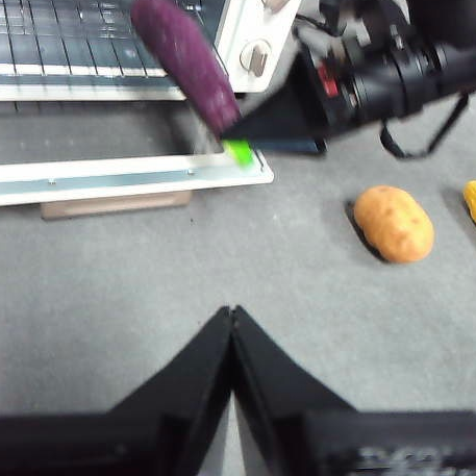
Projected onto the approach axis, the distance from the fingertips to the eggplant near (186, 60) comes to 0.283 m.
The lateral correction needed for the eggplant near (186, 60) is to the left.
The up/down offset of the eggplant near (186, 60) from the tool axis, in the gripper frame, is 0.063 m up.
